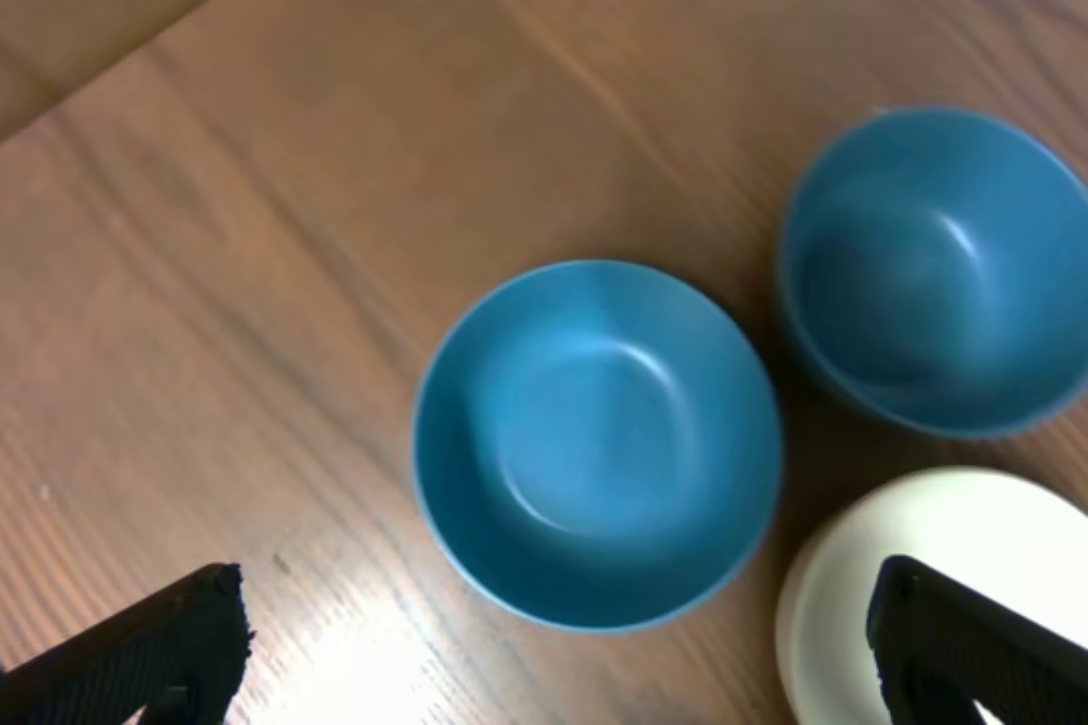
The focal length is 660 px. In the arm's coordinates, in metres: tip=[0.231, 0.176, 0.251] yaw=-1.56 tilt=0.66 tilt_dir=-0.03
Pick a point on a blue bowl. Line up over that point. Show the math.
Blue bowl: pixel (601, 433)
Going straight down, the gripper lands at: (522, 526)
Error right in the picture ≈ 0.043 m
Error up in the picture ≈ 0.051 m
Picture right, in the arm's axes = (cos(yaw), sin(yaw)) = (cos(-1.56), sin(-1.56)) = (0.011, -1.000)
Picture up, in the arm's axes = (-sin(yaw), cos(yaw)) = (1.000, 0.011)
Move = error right · picture right + error up · picture up = 0.043 · (0.011, -1.000) + 0.051 · (1.000, 0.011) = (0.051, -0.042) m
New position = tip + move = (0.231, 0.176) + (0.051, -0.042) = (0.282, 0.134) m
Distance to move = √(0.051² + (-0.042)²) = 0.066 m
Lined up before moving (within 0.02 m)? 0.066 ≥ 0.02, so no
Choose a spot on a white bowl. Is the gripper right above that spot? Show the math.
White bowl: pixel (972, 520)
Going straight down, the gripper lands at: (522, 526)
Error right in the picture ≈ 0.224 m
Error up in the picture ≈ 0.006 m
Picture right, in the arm's axes = (cos(yaw), sin(yaw)) = (cos(-1.56), sin(-1.56)) = (0.011, -1.000)
Picture up, in the arm's axes = (-sin(yaw), cos(yaw)) = (1.000, 0.011)
Move = error right · picture right + error up · picture up = 0.224 · (0.011, -1.000) + 0.006 · (1.000, 0.011) = (0.008, -0.224) m
New position = tip + move = (0.231, 0.176) + (0.008, -0.224) = (0.239, -0.048) m
Distance to move = √(0.008² + (-0.224)²) = 0.224 m
Lined up (within 0.02 m)? 0.224 ≥ 0.02, so no
